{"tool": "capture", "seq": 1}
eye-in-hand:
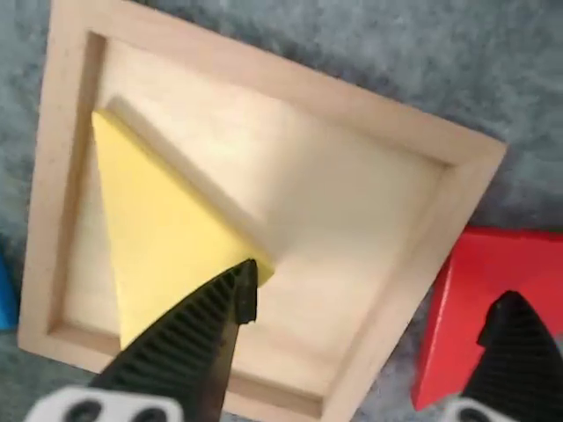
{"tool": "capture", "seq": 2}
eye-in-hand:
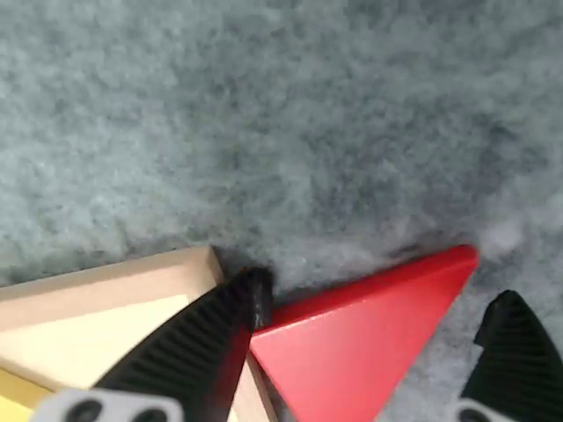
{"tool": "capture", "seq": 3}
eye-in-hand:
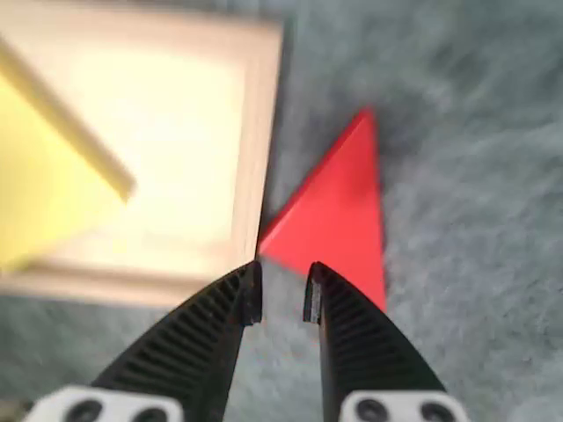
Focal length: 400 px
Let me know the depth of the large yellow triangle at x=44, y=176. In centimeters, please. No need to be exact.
Its depth is about 16 centimetres.

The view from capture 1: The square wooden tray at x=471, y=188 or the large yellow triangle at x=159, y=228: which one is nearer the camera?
The square wooden tray is closer to the camera.

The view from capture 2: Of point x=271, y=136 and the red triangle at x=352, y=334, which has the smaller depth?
Point x=271, y=136 is in front.

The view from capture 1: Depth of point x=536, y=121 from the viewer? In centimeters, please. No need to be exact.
Roughly 12 centimetres from the viewpoint.

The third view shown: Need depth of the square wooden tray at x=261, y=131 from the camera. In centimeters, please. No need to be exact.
Its depth is about 14 centimetres.

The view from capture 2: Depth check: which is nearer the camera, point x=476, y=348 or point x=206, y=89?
It's point x=206, y=89.

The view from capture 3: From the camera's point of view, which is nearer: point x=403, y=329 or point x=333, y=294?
Pretty sure it's point x=333, y=294.

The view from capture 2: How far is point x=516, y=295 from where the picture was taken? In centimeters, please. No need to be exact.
10 centimetres.

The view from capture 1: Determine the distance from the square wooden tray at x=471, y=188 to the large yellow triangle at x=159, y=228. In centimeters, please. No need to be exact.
Around 10 centimetres.

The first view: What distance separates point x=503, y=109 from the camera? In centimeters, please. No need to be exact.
Close to 12 centimetres.

